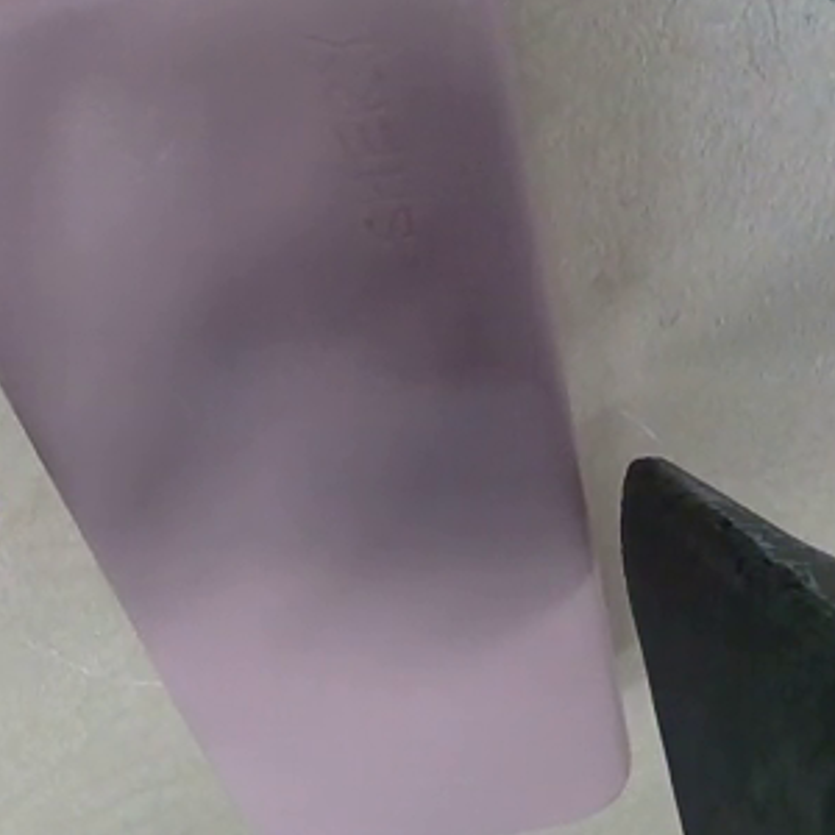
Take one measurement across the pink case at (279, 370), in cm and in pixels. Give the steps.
Real size ≈ 6.6 cm
Endpoints: (20, 414), (549, 325)
Size in pixels = √((549 − 20)² + (414 − 325)²) = 536 px
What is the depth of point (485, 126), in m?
0.114
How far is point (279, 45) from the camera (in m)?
0.108
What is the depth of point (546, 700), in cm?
16.6
